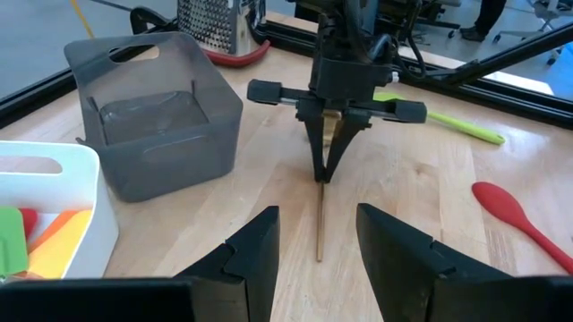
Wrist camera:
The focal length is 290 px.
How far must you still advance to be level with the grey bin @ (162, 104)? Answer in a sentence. Only counting the approach direction, the grey bin is forward of the fingertip plane by 29.1 centimeters.
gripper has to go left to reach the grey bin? Yes
